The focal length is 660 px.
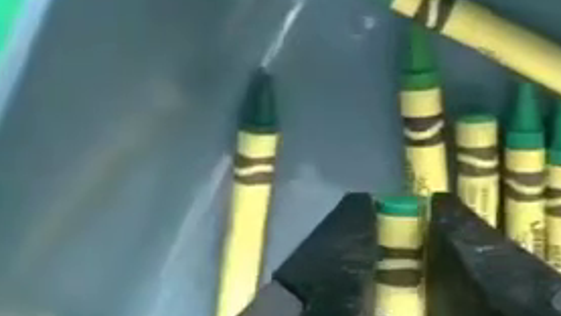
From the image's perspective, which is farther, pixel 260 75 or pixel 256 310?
pixel 260 75

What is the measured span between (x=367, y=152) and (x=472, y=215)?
5.3 centimetres

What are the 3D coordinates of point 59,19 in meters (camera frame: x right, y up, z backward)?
(-0.024, 0.015, -0.074)

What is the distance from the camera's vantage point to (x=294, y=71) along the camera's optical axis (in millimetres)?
144

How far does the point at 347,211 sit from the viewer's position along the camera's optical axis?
9.8cm

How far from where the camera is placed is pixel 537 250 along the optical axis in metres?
0.138

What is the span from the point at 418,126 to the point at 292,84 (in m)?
0.029

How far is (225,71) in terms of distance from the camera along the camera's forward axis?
145 mm

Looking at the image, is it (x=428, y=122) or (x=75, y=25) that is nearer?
(x=75, y=25)

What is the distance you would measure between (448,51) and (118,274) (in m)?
0.090

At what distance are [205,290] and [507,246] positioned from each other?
0.094 metres

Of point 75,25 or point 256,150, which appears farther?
point 256,150

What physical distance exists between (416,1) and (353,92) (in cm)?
2.5

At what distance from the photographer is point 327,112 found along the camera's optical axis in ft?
0.477

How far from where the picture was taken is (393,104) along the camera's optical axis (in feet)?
0.465

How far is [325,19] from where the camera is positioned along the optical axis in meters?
0.140

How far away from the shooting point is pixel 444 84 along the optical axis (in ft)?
0.451

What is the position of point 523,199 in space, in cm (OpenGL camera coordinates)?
(5.1, -0.9, -13.5)

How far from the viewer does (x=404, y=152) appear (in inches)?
5.59

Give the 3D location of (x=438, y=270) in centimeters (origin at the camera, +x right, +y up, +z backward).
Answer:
(2.2, -1.6, -9.2)

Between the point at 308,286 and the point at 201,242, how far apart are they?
0.088 m
